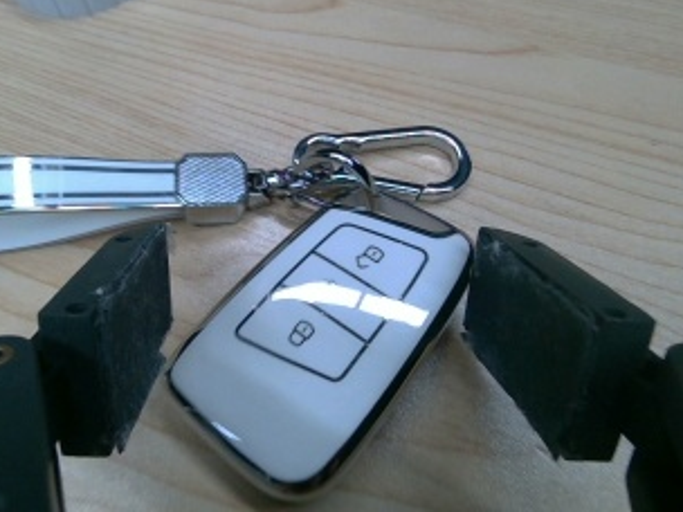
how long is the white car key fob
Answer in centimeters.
approx. 6.2 cm
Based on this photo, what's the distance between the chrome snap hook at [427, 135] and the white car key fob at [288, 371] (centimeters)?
approx. 7.7 cm
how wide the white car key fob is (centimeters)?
approx. 3.7 cm
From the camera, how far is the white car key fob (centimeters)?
approx. 9.3 cm
